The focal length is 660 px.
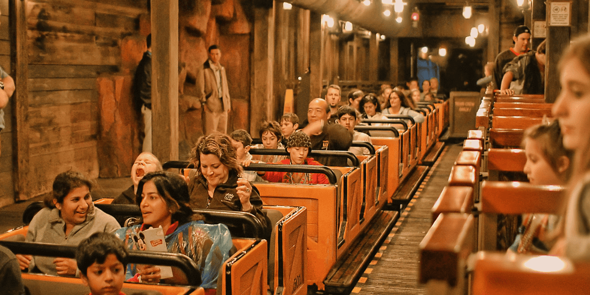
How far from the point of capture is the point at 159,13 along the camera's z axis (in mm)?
6055

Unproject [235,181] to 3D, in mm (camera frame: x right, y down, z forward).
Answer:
(-341, 197, 3798)

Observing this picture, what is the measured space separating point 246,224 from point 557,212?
1.97 m

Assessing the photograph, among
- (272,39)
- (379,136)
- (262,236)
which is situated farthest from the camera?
(272,39)

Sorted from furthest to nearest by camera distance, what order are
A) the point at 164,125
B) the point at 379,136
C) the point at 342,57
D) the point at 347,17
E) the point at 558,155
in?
the point at 342,57 → the point at 347,17 → the point at 379,136 → the point at 164,125 → the point at 558,155

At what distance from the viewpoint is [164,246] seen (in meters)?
2.90

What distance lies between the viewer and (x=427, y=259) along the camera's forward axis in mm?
1302

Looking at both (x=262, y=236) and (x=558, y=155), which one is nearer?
(x=558, y=155)

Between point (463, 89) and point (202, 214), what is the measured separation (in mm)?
28299

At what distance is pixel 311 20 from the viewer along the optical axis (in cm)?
1254

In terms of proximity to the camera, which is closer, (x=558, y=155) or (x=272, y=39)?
(x=558, y=155)

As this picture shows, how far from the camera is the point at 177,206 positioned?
10.2 feet

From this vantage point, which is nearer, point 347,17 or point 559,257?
point 559,257

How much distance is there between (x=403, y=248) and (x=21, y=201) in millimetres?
3840

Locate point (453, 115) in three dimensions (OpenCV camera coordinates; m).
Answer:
(3.57, -0.72, 14.88)

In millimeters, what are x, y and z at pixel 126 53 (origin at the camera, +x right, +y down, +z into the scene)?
(-2262, -1256, 8822)

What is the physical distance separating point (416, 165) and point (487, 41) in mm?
16018

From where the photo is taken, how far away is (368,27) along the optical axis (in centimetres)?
1727

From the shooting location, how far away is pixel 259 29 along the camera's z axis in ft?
33.9

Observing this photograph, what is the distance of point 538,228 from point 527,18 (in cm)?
1355

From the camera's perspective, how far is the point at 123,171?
8564mm

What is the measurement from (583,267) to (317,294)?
3.58 metres

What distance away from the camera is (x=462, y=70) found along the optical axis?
30083mm
